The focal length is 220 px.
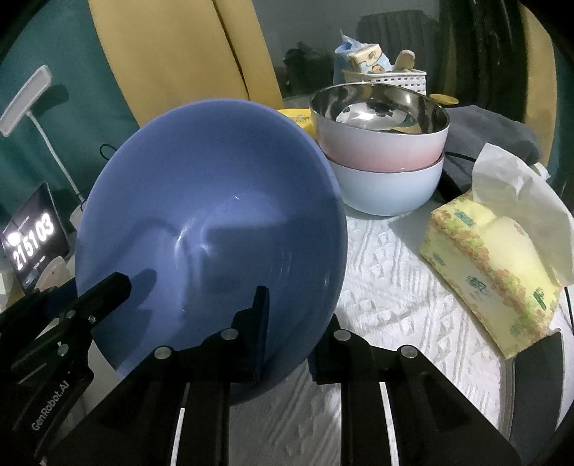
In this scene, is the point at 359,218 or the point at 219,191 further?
the point at 359,218

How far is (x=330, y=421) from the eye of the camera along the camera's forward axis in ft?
0.318

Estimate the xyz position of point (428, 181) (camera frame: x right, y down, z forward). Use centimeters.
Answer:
(10.9, -3.9, 13.9)

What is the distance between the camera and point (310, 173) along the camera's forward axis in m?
0.101

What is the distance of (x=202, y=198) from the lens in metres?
0.165

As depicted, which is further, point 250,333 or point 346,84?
point 346,84

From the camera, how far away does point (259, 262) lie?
0.501 ft

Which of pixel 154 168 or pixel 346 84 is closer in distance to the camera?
pixel 154 168

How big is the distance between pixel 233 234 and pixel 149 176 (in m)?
0.079

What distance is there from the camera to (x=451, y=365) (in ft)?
0.308

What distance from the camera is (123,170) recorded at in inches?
4.76

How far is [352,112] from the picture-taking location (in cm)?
17.8

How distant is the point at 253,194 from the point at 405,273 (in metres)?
0.131

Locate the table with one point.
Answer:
[394, 294]

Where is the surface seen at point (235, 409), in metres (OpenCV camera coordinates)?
(-0.033, 0.121, 0.113)

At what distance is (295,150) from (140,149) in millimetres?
107

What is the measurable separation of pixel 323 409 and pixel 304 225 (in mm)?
117

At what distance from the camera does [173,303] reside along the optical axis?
0.487ft
